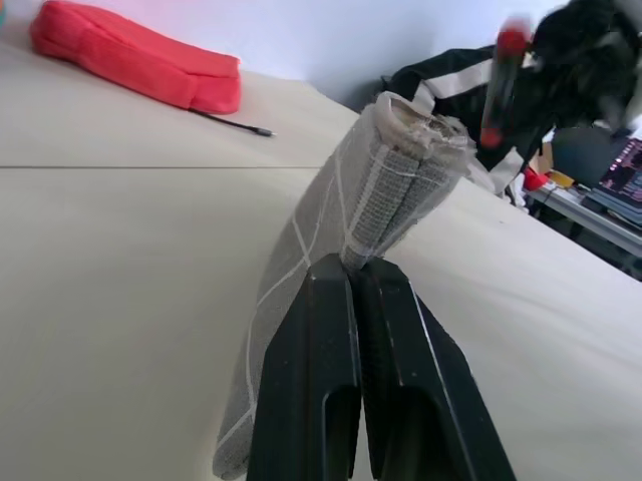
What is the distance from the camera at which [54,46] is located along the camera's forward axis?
401 millimetres

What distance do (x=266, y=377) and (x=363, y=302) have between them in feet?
0.074

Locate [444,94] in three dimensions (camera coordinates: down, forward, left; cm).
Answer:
(-33.6, 89.9, -28.7)

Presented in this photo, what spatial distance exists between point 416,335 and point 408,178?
0.029 meters

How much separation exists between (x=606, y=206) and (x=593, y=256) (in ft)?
2.092

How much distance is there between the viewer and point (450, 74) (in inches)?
34.90

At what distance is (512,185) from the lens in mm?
991

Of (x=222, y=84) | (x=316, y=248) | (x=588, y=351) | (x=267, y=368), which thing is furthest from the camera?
(x=222, y=84)

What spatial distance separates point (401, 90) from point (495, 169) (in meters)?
0.318

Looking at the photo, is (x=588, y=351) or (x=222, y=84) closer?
(x=588, y=351)

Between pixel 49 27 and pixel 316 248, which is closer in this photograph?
pixel 316 248

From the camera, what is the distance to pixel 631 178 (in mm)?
1091

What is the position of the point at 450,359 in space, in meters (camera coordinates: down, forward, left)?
(0.019, 0.064, -0.021)

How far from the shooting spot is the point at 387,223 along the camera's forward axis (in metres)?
0.080

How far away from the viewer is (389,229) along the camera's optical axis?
0.265ft

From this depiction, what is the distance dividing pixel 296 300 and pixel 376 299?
0.048 ft

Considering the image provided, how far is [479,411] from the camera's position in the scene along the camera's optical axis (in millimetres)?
59

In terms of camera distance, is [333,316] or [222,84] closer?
[333,316]

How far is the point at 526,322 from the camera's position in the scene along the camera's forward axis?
328 millimetres

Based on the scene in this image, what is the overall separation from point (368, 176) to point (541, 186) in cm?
125.9

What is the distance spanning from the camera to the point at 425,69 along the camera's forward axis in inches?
35.11

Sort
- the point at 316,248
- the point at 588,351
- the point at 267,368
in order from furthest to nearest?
1. the point at 588,351
2. the point at 316,248
3. the point at 267,368

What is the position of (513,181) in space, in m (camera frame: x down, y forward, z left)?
(-0.150, 0.986, -0.486)
